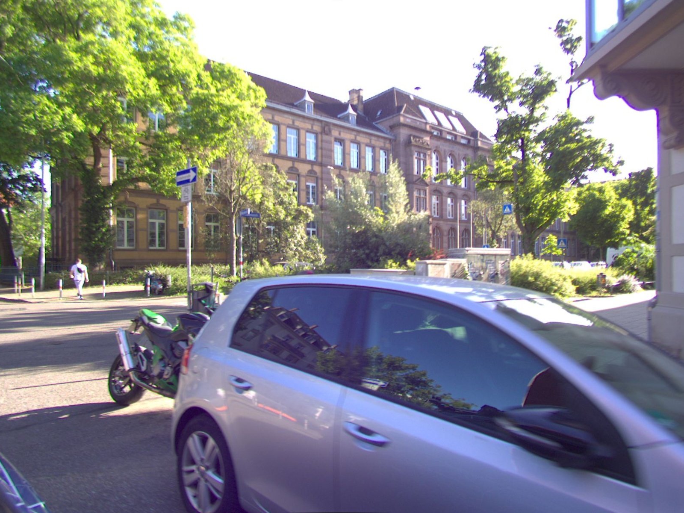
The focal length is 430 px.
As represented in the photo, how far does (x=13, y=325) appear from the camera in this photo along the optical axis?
1006 cm

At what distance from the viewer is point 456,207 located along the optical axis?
56301 mm

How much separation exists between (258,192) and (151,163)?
7.04 meters

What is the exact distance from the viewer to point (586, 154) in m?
16.1

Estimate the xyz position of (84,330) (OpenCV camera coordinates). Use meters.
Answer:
(-5.73, 1.59, 9.48)

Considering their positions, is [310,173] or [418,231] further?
[310,173]

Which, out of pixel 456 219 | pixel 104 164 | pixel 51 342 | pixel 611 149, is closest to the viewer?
pixel 51 342

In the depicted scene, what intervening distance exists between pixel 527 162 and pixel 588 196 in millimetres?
10118

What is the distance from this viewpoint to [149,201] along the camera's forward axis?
105ft

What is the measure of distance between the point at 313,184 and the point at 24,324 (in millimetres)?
33360

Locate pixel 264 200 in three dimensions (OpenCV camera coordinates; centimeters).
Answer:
(-556, -394, 3062)

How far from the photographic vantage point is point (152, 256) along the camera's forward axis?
32.1 metres

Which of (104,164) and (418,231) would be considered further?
(104,164)

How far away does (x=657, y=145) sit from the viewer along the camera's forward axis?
6.50m

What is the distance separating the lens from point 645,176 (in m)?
35.8

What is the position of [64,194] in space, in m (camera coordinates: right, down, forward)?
(-21.43, -4.68, 32.87)

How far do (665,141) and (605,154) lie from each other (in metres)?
11.6

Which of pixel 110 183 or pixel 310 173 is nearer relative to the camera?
pixel 110 183

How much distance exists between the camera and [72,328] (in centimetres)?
961

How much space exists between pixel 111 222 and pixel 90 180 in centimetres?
507

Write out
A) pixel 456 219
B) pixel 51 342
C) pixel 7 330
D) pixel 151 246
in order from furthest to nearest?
pixel 456 219 → pixel 151 246 → pixel 7 330 → pixel 51 342

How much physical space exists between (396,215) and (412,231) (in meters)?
0.82

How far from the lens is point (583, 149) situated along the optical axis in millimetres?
16616
